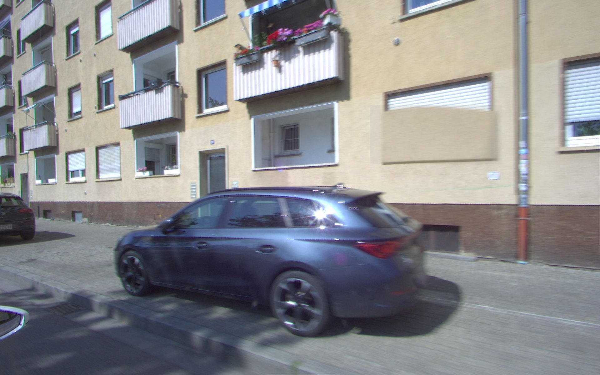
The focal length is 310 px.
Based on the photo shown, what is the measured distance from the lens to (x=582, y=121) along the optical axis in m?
4.95

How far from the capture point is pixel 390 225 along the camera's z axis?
9.96 feet

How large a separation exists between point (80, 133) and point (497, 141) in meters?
16.0

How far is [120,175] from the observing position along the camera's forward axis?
40.0 ft

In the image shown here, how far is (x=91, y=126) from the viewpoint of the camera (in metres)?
13.3

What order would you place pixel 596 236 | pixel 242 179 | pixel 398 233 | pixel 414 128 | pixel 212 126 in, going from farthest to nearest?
pixel 414 128, pixel 212 126, pixel 242 179, pixel 596 236, pixel 398 233

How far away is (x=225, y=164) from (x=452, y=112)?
757cm

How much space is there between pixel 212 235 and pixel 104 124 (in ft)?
39.2

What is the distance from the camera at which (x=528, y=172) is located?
5.23 metres

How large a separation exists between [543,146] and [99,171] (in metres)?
14.9

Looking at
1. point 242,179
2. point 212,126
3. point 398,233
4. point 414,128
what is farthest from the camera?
point 414,128

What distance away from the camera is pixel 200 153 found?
9590 mm

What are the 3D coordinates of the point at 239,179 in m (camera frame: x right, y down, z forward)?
(-1.75, -0.38, 8.75)

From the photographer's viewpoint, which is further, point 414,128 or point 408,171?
point 414,128

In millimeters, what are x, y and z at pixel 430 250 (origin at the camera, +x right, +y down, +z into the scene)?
(2612, 1100, 6168)

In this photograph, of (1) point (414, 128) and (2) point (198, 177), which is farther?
(1) point (414, 128)

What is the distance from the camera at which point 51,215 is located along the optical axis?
16.1 metres

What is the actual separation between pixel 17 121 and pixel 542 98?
80.6ft

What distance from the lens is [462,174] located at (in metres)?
5.73

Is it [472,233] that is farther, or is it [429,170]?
[429,170]

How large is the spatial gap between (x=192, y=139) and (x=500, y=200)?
8.41m

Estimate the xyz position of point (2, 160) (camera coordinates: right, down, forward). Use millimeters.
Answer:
(-18940, -2027, 19516)

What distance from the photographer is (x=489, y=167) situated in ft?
18.0
